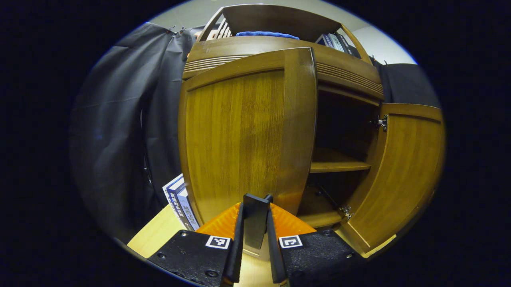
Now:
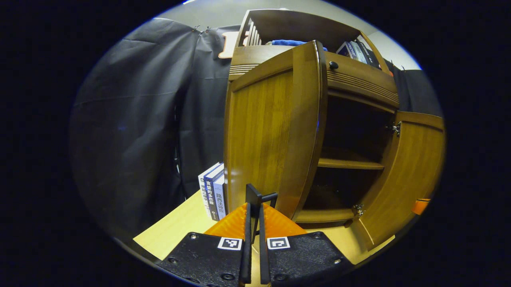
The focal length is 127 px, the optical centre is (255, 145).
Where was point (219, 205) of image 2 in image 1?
[190, 217]
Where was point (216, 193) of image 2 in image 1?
[182, 206]
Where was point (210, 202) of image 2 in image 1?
[180, 214]
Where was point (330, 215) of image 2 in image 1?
[315, 221]
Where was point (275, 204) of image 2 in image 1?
hidden
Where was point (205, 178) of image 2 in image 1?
[168, 190]
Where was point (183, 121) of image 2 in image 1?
[150, 127]
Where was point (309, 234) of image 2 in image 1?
on the gripper
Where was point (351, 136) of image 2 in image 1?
[330, 134]
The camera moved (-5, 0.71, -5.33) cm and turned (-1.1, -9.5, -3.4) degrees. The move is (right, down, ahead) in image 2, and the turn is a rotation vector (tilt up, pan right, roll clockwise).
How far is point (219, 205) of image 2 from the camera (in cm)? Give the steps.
In image 1: (190, 217)
Lens distortion: too large to triangulate
Depth ≈ 43.3 cm
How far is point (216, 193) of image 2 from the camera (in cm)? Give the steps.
In image 1: (182, 206)
Lens distortion: too large to triangulate
Depth ≈ 41.5 cm
